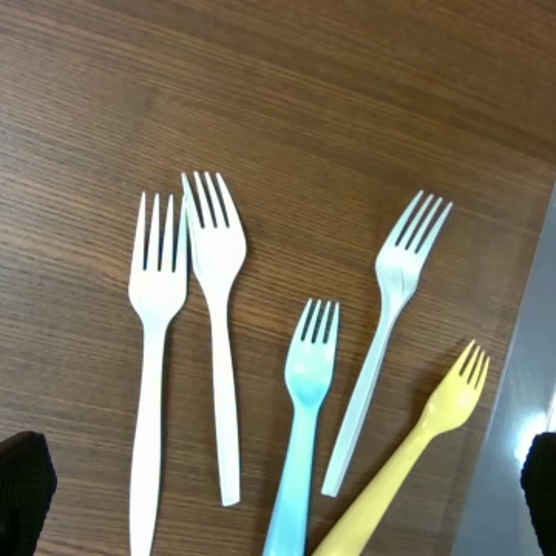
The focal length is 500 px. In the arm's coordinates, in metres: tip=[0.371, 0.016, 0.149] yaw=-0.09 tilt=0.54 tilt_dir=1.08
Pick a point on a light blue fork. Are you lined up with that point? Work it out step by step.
Light blue fork: at (300, 410)
Where the gripper would land: (218, 359)
Offset right in the picture: about 0.042 m
Offset up in the picture: about -0.026 m
Picture right, in the arm's axes = (cos(yaw), sin(yaw)) = (cos(-0.09), sin(-0.09)) = (0.996, -0.090)
Picture up, in the arm's axes = (-sin(yaw), cos(yaw)) = (0.090, 0.996)
Move = offset right * picture right + offset up * picture up = 0.042 * (0.996, -0.090) + (-0.026) * (0.090, 0.996) = (0.039, -0.030) m
New position = tip + move = (0.371, 0.016) + (0.039, -0.030) = (0.410, -0.014) m
Distance to move = sqrt(0.039^2 + (-0.030)^2) = 0.049 m
Lined up (within 0.02 m)? 0.049 >= 0.02, so no
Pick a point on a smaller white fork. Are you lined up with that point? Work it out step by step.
Smaller white fork: at (377, 348)
Where the gripper would land: (218, 359)
Offset right in the picture: about 0.085 m
Offset up in the picture: about 0.004 m
Picture right, in the arm's axes = (cos(yaw), sin(yaw)) = (cos(-0.09), sin(-0.09)) = (0.996, -0.090)
Picture up, in the arm's axes = (-sin(yaw), cos(yaw)) = (0.090, 0.996)
Move = offset right * picture right + offset up * picture up = 0.085 * (0.996, -0.090) + 0.004 * (0.090, 0.996) = (0.085, -0.004) m
New position = tip + move = (0.371, 0.016) + (0.085, -0.004) = (0.456, 0.012) m
Distance to move = sqrt(0.085^2 + (-0.004)^2) = 0.085 m
Lined up (within 0.02 m)? 0.085 >= 0.02, so no
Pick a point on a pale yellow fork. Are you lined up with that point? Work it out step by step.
Pale yellow fork: at (423, 440)
Where the gripper would land: (218, 359)
Offset right in the picture: about 0.112 m
Offset up in the picture: about -0.047 m
Picture right, in the arm's axes = (cos(yaw), sin(yaw)) = (cos(-0.09), sin(-0.09)) = (0.996, -0.090)
Picture up, in the arm's axes = (-sin(yaw), cos(yaw)) = (0.090, 0.996)
Move = offset right * picture right + offset up * picture up = 0.112 * (0.996, -0.090) + (-0.047) * (0.090, 0.996) = (0.107, -0.057) m
New position = tip + move = (0.371, 0.016) + (0.107, -0.057) = (0.478, -0.041) m
Distance to move = sqrt(0.107^2 + (-0.057)^2) = 0.121 m
Lined up (within 0.02 m)? 0.121 >= 0.02, so no
